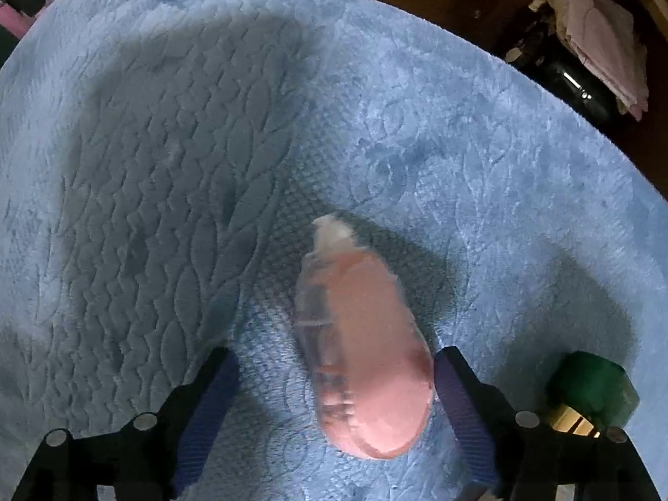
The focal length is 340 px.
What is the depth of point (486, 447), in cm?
6.6
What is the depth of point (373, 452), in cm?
9.5
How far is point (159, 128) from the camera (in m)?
0.117
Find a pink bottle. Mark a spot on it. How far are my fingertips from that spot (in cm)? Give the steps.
Where the fingertips would meet: at (332, 353), depth: about 13.1 cm
Pink bottle: at (365, 353), depth: about 9.8 cm
Ahead = object depth - fingertip depth = 9.8 - 13.1 = -3.3 cm
Right of the fingertips: about 1.0 cm
Down from the fingertips: about -0.9 cm
Straight-line distance = sqrt(ahead^2 + right^2 + down^2) = sqrt((-3.3)^2 + 1.0^2 + (-0.9)^2) = 3.6 cm
